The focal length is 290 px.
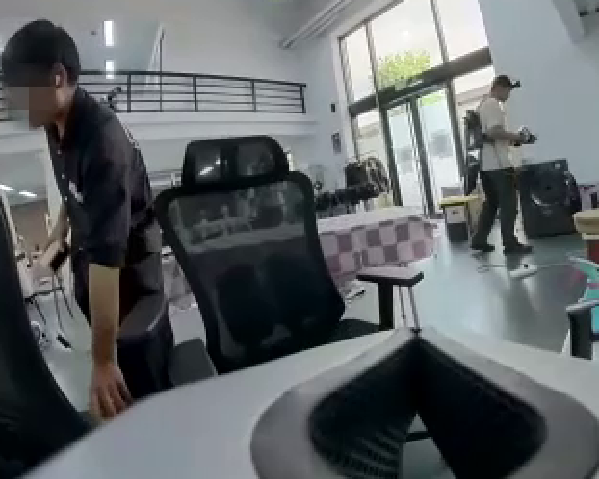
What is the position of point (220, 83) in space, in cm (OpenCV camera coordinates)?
(-183.1, -315.8, 585.5)

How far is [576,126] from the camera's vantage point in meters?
2.293

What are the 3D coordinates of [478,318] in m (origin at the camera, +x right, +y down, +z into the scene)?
(1.086, 0.551, 1.609)

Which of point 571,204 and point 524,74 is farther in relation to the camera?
point 524,74

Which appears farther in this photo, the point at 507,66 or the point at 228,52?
the point at 228,52

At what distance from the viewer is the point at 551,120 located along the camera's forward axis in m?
2.534

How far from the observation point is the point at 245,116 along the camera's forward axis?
19.974 ft

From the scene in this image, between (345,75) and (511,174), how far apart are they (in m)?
4.789

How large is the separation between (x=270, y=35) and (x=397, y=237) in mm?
6889

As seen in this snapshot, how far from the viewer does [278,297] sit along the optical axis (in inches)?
38.94

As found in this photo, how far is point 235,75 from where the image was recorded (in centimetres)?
598.1

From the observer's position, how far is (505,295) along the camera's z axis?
174.4 cm

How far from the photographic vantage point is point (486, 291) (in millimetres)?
1901

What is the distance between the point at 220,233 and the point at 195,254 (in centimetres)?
9.7

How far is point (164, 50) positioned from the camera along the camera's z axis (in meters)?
5.261

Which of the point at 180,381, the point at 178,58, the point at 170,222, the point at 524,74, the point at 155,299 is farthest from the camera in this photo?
the point at 178,58

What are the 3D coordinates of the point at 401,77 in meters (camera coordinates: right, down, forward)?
(1.742, -3.019, 4.650)

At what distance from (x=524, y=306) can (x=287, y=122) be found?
6.180 meters

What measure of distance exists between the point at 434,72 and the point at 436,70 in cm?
5.1

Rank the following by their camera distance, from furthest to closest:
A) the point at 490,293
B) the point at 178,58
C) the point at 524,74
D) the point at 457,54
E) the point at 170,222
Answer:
the point at 178,58
the point at 457,54
the point at 524,74
the point at 490,293
the point at 170,222

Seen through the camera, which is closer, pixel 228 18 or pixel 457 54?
pixel 457 54

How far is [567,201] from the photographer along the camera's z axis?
2.011 meters

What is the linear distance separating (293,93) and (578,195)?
632.3cm
